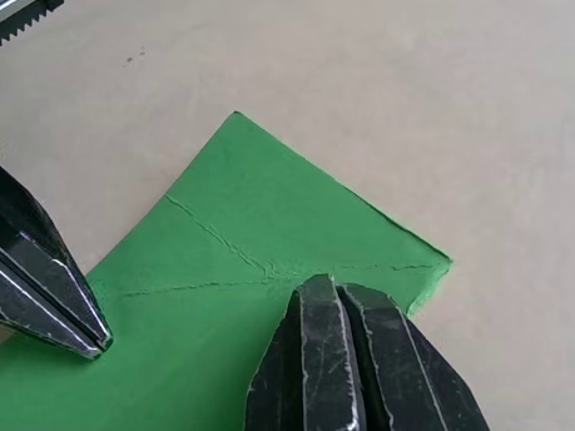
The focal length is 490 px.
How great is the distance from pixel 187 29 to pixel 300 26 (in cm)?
4.7

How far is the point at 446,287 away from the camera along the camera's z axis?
10.5cm

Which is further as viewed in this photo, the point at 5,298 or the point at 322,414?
the point at 5,298

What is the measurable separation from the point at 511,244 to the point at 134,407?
0.293 ft

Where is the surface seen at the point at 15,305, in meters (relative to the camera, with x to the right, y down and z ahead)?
(-0.060, 0.020, 0.109)

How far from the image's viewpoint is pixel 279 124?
0.14 meters

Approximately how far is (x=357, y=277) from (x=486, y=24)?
0.09 metres

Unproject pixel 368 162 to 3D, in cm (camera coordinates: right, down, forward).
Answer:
(2.1, -1.4, 12.9)

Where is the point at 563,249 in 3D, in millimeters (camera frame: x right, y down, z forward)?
(60, 8, 104)

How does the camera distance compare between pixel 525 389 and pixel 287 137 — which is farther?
pixel 287 137

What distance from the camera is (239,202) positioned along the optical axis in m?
0.13

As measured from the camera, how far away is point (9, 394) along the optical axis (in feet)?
0.38

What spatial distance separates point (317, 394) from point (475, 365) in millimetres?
48

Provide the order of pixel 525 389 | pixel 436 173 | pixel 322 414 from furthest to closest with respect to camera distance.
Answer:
pixel 436 173 > pixel 525 389 > pixel 322 414

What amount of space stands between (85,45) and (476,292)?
17.8cm

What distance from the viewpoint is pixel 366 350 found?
69mm

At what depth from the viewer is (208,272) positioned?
120mm

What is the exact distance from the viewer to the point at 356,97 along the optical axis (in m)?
0.14

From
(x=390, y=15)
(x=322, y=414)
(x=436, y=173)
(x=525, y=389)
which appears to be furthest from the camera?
(x=390, y=15)

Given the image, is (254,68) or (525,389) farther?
(254,68)

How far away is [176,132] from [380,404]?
0.12m

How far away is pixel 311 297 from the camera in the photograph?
81 mm

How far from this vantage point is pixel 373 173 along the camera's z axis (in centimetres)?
12.7
